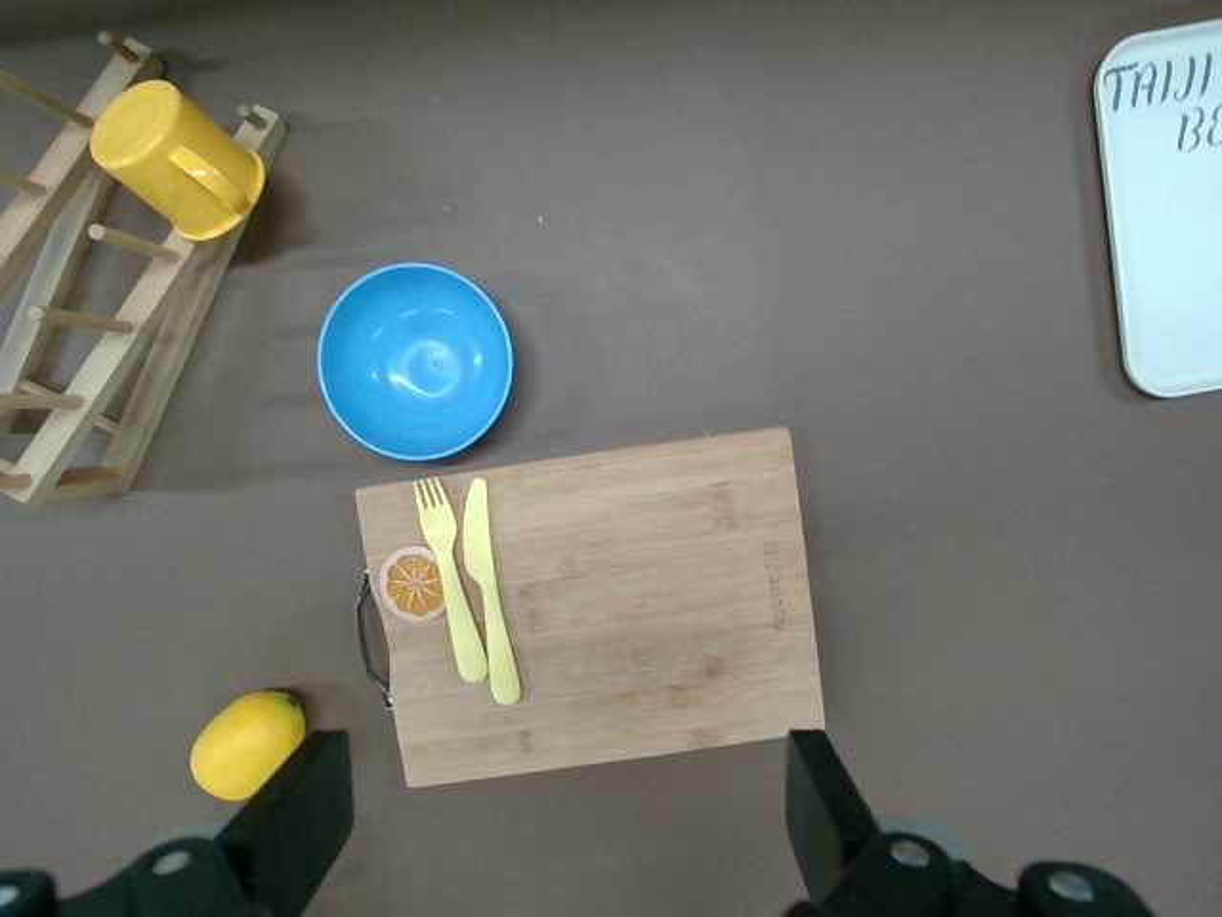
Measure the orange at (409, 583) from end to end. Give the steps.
Actual size ≈ 5.4 cm
Opposite edges: (404, 549), (416, 619)
Apparent size = sqrt((416 - 404)^2 + (619 - 549)^2) = 71 px
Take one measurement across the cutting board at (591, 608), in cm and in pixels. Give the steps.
Actual size ≈ 32.2 cm
Opposite edges: (386, 636), (806, 579)
Apparent size = sqrt((806 - 386)^2 + (636 - 579)^2) = 424 px
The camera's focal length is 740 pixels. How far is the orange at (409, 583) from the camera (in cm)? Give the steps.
Depth = focal length * actual size / apparent size = 740 * 5.4 / 71 = 56.3 cm
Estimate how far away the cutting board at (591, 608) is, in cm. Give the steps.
Depth = focal length * actual size / apparent size = 740 * 32.2 / 424 = 56.2 cm
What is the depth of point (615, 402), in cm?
56.4
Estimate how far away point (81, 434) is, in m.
0.484
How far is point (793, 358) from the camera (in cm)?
56.2
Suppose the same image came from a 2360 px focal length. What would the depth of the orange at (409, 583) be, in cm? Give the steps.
Depth = focal length * actual size / apparent size = 2360 * 5.4 / 71 = 179.5 cm
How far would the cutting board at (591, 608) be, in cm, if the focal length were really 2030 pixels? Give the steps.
Depth = focal length * actual size / apparent size = 2030 * 32.2 / 424 = 154.2 cm
